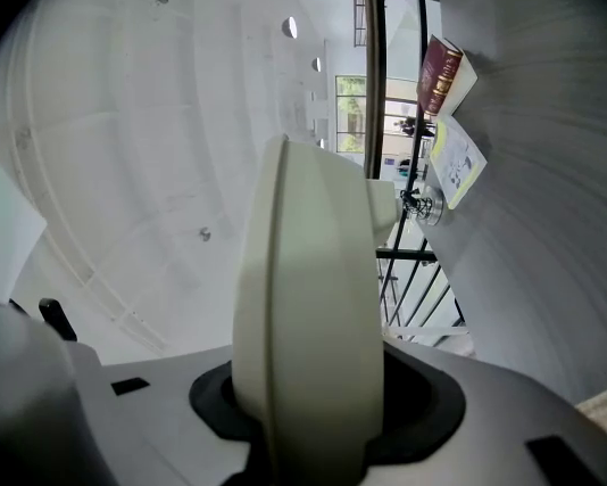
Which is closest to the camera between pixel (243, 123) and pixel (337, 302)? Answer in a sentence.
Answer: When pixel (243, 123) and pixel (337, 302) are compared by distance to the camera, the closer is pixel (337, 302).
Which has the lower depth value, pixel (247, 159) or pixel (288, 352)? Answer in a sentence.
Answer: Pixel (247, 159) and pixel (288, 352) differ in depth, and the closer of them is pixel (288, 352).
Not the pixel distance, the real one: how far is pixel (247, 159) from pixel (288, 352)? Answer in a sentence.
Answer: A straight line from pixel (247, 159) to pixel (288, 352) would be 14.4ft long.
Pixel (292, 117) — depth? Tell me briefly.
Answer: The estimated depth of pixel (292, 117) from the camera is 15.9ft.
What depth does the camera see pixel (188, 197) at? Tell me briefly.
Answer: The estimated depth of pixel (188, 197) from the camera is 8.5ft.
